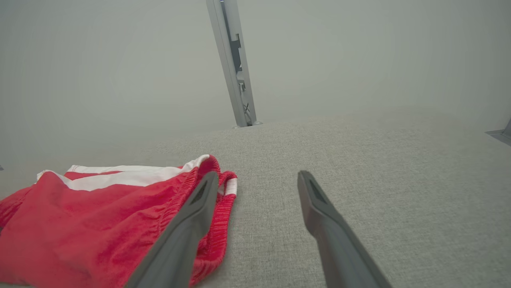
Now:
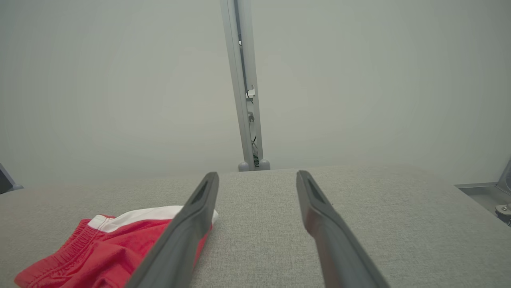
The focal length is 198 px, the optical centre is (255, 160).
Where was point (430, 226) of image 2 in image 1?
[441, 160]
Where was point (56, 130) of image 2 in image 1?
[34, 106]
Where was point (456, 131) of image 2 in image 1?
[462, 78]
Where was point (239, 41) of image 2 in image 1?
out of view
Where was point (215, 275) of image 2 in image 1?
hidden
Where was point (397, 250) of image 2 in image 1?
[405, 185]
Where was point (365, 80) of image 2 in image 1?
[364, 23]
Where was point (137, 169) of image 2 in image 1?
[126, 142]
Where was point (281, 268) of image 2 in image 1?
[270, 210]
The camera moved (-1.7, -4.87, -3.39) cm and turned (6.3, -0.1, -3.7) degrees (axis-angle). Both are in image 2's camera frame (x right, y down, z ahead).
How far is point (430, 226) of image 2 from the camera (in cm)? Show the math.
In image 1: (441, 160)
Lens distortion: too large to triangulate
Depth by eye ≈ 25.0 cm
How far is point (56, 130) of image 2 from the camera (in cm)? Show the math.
In image 1: (34, 106)
Lens distortion: too large to triangulate
Depth by eye ≈ 67.4 cm
